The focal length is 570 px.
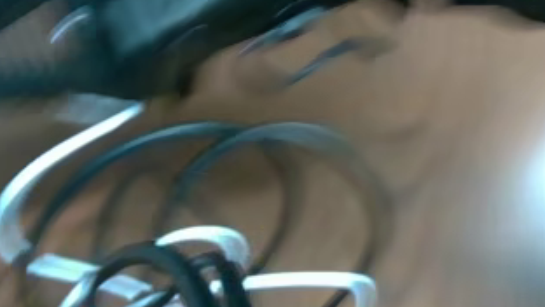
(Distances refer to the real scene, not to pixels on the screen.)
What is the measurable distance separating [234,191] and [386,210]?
0.117 m

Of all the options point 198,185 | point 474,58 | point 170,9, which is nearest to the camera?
point 170,9

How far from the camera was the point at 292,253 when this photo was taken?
1.286 feet

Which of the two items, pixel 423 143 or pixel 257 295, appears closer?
pixel 257 295

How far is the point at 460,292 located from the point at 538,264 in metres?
0.075

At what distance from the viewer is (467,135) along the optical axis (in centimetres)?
51.7

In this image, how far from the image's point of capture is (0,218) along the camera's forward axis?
1.250ft

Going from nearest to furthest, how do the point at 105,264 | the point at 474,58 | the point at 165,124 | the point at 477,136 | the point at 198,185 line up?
the point at 105,264
the point at 198,185
the point at 165,124
the point at 477,136
the point at 474,58

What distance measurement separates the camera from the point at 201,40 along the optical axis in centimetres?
19.3

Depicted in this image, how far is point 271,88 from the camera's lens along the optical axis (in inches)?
20.85

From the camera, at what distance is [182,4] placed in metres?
0.184

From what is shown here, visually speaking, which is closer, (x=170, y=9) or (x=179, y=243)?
(x=170, y=9)

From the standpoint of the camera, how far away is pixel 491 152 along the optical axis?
0.503 m

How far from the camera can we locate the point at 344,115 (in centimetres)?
51.4

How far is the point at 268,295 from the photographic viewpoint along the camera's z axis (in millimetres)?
365

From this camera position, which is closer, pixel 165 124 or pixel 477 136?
pixel 165 124

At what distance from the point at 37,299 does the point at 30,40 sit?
0.671 feet

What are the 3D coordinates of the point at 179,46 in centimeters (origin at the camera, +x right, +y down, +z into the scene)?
(-3.0, -3.4, 18.7)

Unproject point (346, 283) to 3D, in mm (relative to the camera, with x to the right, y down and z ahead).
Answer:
(50, 89, 380)

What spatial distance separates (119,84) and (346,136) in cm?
32.6

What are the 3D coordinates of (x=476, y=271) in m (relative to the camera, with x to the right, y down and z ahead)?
(0.146, 0.085, 0.403)

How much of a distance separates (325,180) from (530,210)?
0.550 feet

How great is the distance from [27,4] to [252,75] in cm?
35.1
